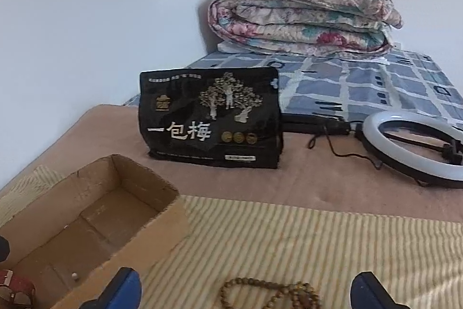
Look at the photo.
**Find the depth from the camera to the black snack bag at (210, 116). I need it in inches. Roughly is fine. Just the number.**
17

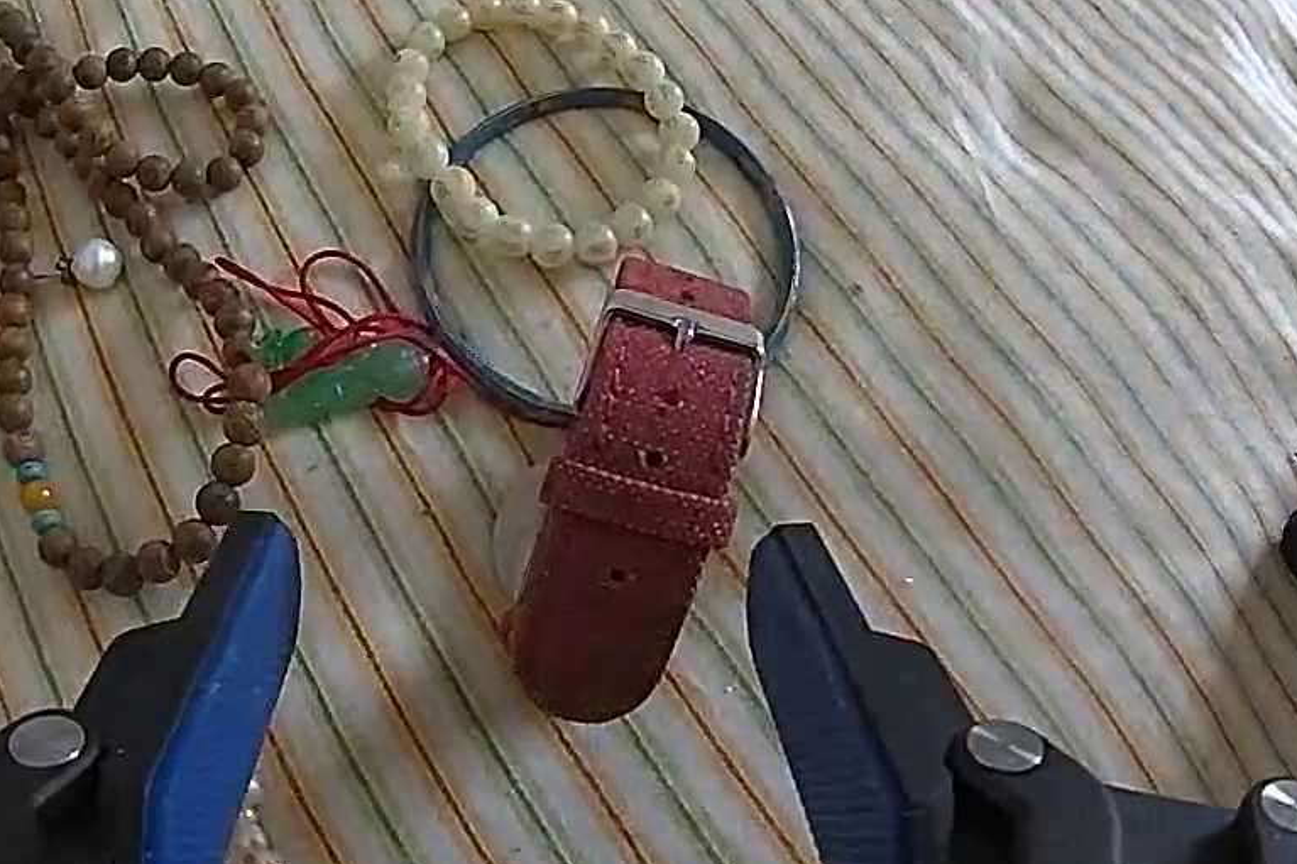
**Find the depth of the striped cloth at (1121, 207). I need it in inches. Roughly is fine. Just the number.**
8

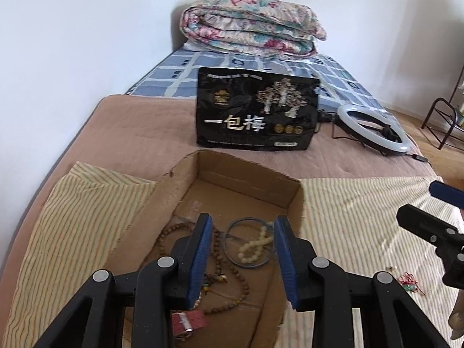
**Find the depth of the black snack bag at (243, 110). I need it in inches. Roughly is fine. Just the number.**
16

